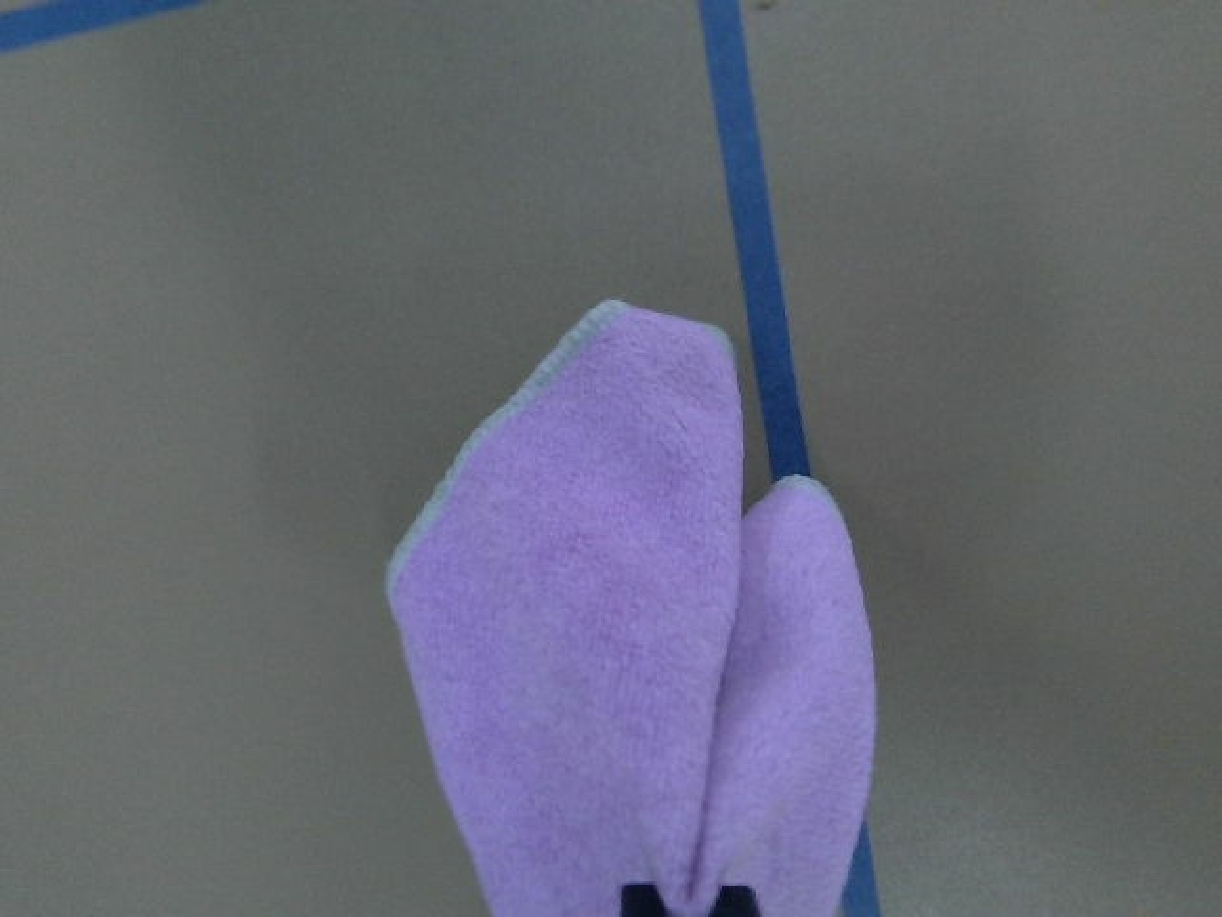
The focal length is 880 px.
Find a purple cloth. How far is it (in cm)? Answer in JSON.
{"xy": [642, 669], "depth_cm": 18.2}
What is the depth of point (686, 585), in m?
0.195
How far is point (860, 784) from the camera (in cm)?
19.0
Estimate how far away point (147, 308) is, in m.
0.248
